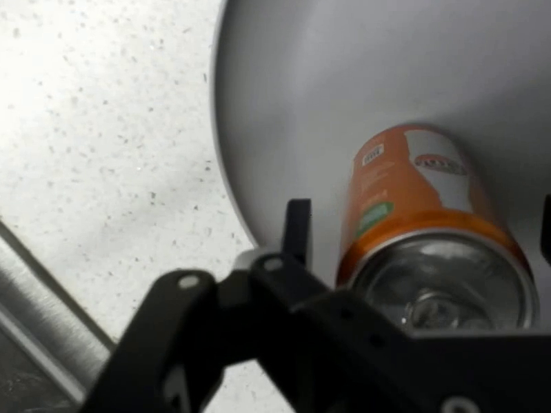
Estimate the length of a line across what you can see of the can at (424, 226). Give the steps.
True span ~ 4.9 cm
Edges: (343, 226), (504, 226)
Span in pixels = 504 - 343 = 161 px
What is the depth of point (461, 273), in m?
0.137
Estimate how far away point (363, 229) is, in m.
0.146
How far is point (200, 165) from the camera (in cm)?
24.0
